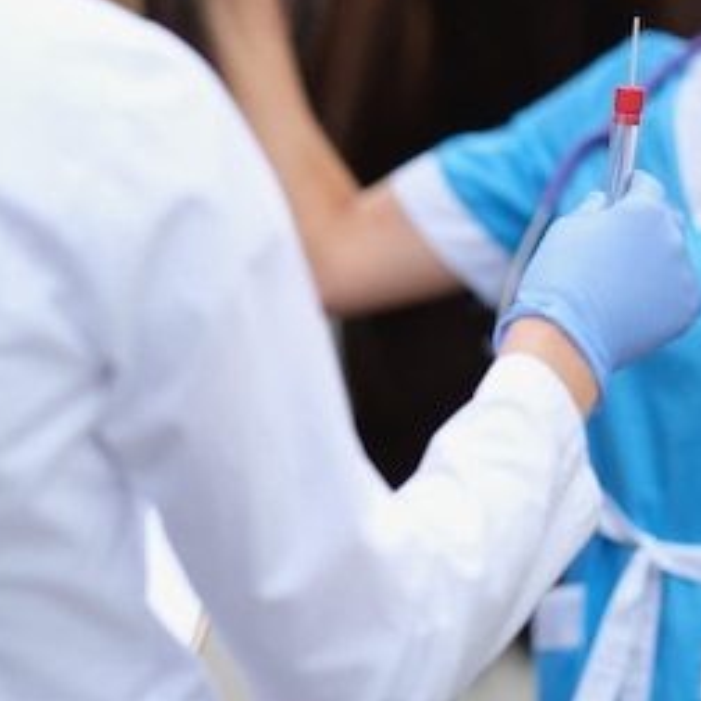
The blue latex glove at pixel x=613, y=279 has a depth from the camera of 175 centimetres.
The spot at x=6, y=563 sits 152 centimetres from the camera.
The estimated distance from the spot at x=563, y=438 to the blue latex glove at pixel x=613, y=279 is 12 centimetres.
The segment joining the spot at x=546, y=482 and the spot at x=18, y=123 has a length of 36 centimetres.
Looking through the camera, the spot at x=563, y=438 is about 166 centimetres away.
